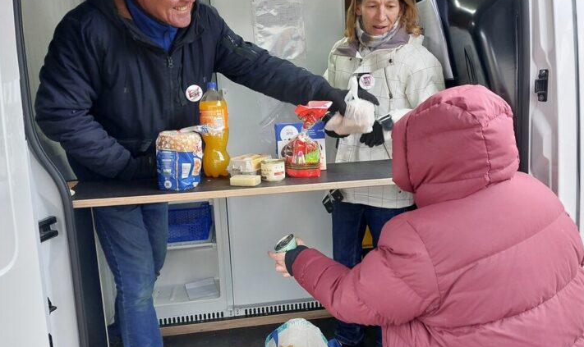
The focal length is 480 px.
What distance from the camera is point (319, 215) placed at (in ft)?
8.72

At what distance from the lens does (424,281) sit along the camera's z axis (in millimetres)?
1044

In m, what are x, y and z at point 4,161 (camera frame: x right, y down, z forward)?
(-0.60, -0.03, 1.04)

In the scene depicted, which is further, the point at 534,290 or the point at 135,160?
the point at 135,160

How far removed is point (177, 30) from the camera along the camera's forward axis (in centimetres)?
182

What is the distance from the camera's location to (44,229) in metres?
1.32

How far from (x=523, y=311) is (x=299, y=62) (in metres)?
1.77

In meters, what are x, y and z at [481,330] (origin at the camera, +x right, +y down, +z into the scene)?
(0.42, 0.34, 1.05)

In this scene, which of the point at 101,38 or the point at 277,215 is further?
the point at 277,215

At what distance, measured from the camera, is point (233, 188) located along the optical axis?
1.59 meters

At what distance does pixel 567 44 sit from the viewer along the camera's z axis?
1429 millimetres

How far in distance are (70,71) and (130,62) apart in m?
0.20

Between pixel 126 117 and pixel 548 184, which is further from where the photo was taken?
pixel 126 117

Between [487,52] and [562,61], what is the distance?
0.33 meters

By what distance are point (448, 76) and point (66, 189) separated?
1.54 m

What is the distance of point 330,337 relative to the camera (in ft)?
8.49

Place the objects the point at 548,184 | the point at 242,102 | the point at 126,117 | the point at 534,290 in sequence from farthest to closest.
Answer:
the point at 242,102 → the point at 126,117 → the point at 548,184 → the point at 534,290

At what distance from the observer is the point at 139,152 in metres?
1.79

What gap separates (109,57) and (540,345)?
1.56 m

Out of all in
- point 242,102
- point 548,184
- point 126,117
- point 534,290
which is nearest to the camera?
point 534,290

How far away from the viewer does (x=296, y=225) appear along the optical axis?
2.66 meters

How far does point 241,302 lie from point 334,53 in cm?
144

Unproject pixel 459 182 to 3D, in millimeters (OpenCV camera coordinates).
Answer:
(373, 20, 1061)
